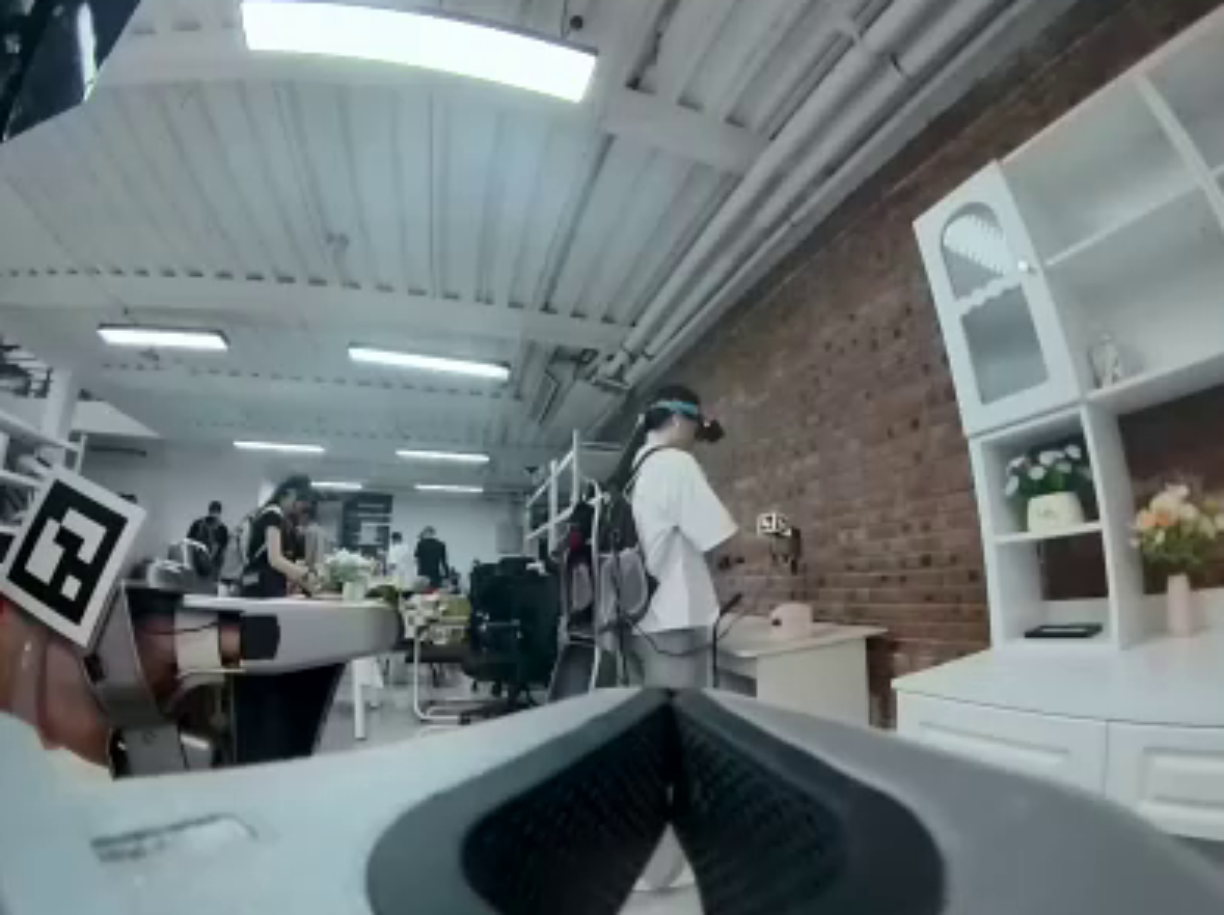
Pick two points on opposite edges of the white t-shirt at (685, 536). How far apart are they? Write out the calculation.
Actual span ≈ 49.5 cm
Endpoints: (679, 451), (692, 628)
Span in pixels = sqrt((692 - 679)^2 + (628 - 451)^2) = 177 px
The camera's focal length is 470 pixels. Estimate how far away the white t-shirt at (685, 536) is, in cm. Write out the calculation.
Depth = focal length * actual span / span in pixels = 470 * 49.5 / 177 = 131.4 cm
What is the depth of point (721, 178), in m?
2.225
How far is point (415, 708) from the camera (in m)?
2.511
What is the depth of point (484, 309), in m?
3.188
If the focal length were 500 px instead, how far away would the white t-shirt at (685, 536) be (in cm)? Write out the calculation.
Depth = focal length * actual span / span in pixels = 500 * 49.5 / 177 = 139.8 cm
